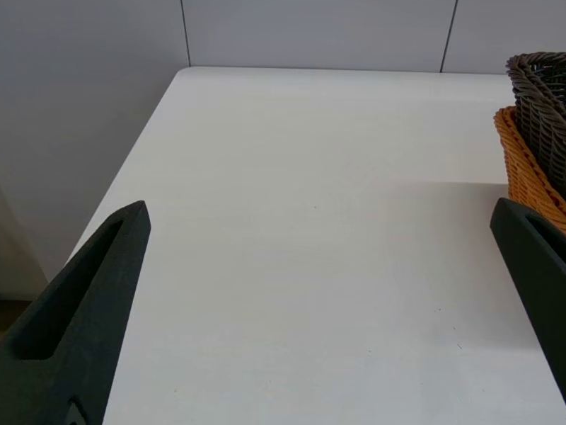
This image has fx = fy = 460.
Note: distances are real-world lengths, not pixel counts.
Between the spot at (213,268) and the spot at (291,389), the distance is 133 millimeters.
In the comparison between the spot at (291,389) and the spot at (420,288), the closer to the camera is the spot at (291,389).
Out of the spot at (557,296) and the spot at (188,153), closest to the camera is the spot at (557,296).
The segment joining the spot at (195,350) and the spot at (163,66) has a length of 554 millimeters.
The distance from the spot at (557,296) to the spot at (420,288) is 299 millimeters.
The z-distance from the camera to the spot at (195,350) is 329 millimeters.
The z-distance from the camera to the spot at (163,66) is 751 millimeters.
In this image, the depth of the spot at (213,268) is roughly 396 millimeters.
